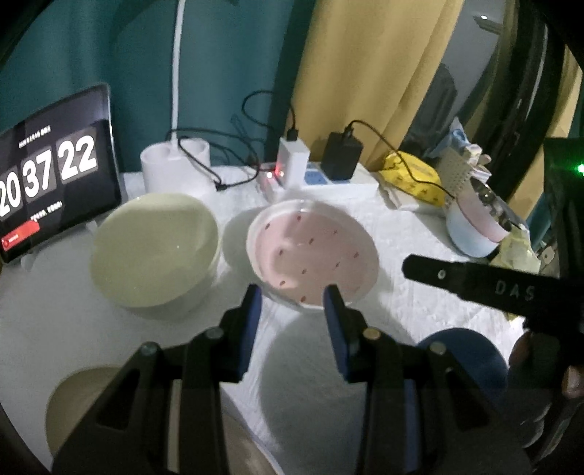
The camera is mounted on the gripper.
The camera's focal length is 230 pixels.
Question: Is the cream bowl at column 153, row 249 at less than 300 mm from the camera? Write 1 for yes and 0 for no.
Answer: 1

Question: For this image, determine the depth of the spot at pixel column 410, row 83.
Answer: The depth of the spot at pixel column 410, row 83 is 252 mm.

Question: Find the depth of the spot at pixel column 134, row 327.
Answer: Relative to the camera, the spot at pixel column 134, row 327 sits at a depth of 157 mm.

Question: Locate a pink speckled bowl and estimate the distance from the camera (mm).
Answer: column 314, row 252, 249 mm

